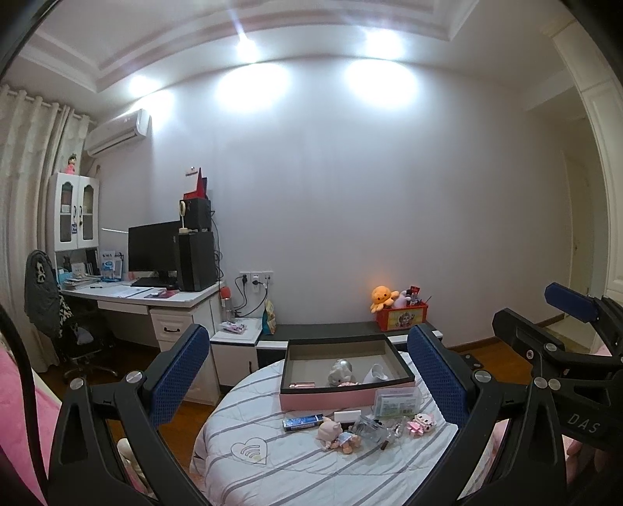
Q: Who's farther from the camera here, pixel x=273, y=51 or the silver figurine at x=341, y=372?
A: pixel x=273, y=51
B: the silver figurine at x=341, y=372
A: A
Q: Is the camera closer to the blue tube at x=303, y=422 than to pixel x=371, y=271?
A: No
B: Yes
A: B
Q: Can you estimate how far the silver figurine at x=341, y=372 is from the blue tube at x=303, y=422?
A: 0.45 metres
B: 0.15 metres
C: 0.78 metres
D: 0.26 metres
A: B
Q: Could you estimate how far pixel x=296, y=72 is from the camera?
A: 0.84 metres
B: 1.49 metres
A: B
